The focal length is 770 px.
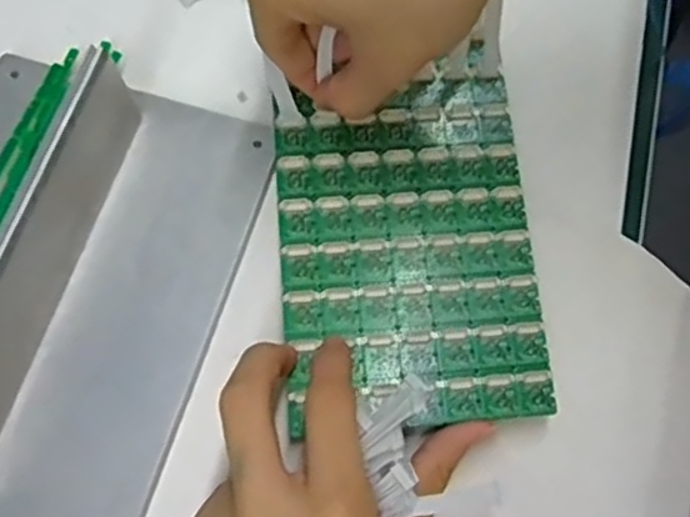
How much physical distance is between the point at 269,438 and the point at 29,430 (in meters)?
0.11

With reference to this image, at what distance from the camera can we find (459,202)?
1.140 ft

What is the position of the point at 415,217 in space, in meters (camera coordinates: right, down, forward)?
(0.033, -0.018, 0.345)

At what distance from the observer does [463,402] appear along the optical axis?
1.032 feet

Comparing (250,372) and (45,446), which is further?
(45,446)

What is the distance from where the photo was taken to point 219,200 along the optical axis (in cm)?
35.8

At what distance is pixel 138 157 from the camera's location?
1.179 ft

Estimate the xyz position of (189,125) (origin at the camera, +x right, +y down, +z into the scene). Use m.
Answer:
(-0.072, -0.063, 0.368)

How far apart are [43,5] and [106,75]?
10.3 cm

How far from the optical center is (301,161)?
352mm

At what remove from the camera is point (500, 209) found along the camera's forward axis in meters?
0.35

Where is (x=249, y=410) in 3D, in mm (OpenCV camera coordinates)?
(-32, 52, 266)

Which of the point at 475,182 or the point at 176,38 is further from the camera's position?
the point at 176,38

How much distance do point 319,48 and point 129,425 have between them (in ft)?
0.58

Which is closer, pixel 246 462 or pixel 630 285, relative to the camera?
pixel 246 462

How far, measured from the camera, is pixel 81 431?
317mm

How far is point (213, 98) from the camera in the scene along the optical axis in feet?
1.27

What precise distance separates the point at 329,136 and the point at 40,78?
141 mm

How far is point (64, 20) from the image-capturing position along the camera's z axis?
397 millimetres

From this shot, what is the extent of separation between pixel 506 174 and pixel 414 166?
43 millimetres

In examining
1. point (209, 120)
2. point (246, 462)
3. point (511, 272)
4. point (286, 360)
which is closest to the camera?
point (246, 462)

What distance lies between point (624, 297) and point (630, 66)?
0.13m

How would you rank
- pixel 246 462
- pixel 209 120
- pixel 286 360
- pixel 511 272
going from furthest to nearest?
pixel 209 120
pixel 511 272
pixel 286 360
pixel 246 462
